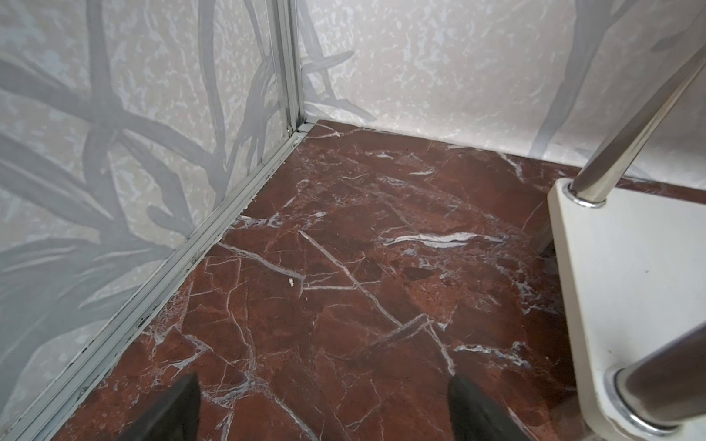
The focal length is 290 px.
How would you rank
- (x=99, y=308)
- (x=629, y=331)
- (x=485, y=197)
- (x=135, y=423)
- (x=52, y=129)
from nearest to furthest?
(x=135, y=423), (x=629, y=331), (x=52, y=129), (x=99, y=308), (x=485, y=197)

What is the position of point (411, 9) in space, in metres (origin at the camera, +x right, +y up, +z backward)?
(0.074, 0.258, -0.396)

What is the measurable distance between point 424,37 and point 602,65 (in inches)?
8.23

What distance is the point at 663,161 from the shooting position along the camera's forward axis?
41.9 centimetres

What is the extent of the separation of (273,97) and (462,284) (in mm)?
398

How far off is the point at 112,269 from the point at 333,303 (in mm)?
233

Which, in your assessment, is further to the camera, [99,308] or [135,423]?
[99,308]

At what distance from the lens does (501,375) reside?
0.23 m

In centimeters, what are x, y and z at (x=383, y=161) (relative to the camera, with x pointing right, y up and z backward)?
(4.0, 7.6, -41.3)

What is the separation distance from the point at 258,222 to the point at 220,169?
5.18 inches

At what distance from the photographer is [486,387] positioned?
0.730ft

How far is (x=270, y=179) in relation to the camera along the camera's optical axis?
38.0 centimetres

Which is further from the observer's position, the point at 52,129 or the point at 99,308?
the point at 99,308

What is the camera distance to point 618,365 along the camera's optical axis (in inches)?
6.74

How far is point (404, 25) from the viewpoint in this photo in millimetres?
409

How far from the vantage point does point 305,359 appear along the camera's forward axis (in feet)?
0.75

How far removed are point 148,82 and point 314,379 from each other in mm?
304

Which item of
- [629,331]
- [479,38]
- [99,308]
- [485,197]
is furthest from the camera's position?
[479,38]

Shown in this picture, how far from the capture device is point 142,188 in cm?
29.6

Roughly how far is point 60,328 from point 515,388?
1.277 feet

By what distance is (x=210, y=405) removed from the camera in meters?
0.20

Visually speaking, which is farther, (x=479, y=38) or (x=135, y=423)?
(x=479, y=38)

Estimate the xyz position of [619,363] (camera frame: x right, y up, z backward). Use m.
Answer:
(0.144, -0.073, -0.172)
